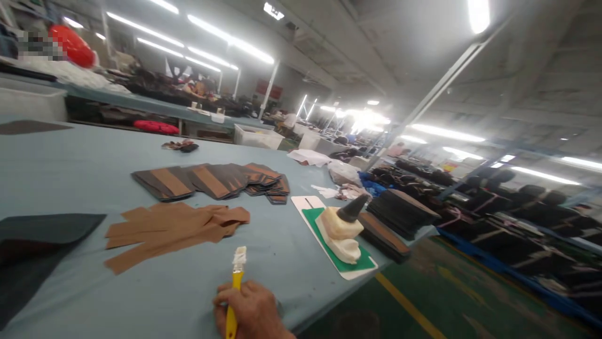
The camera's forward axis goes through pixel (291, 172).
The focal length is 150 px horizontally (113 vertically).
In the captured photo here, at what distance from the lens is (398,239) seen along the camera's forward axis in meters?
0.559

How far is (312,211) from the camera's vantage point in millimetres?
636

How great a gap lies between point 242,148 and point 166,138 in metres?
0.449

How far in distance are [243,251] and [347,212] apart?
13.34 inches

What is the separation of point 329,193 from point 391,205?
0.305 metres

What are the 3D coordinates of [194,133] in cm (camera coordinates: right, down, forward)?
(-176.6, -93.4, 271.9)

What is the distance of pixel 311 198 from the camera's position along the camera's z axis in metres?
0.749

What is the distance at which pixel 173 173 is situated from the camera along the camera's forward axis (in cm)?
58.5

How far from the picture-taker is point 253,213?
0.543 m

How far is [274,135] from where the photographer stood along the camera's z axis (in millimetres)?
2428

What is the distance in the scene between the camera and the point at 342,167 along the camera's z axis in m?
1.089

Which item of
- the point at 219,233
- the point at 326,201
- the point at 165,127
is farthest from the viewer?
the point at 165,127

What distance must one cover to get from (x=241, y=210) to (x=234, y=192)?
118 mm

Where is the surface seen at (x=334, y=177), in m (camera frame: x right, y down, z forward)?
(0.301, 0.057, 1.047)

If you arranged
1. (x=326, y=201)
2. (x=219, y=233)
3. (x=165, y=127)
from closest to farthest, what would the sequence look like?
1. (x=219, y=233)
2. (x=326, y=201)
3. (x=165, y=127)

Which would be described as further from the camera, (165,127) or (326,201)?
(165,127)

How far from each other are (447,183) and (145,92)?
5345 mm

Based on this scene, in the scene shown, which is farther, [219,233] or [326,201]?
[326,201]

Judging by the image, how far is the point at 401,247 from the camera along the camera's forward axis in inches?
20.83

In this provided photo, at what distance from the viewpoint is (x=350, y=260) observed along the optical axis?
1.434 feet

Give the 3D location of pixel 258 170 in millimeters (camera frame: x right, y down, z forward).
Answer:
(-162, -9, 731)

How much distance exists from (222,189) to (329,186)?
0.660 meters
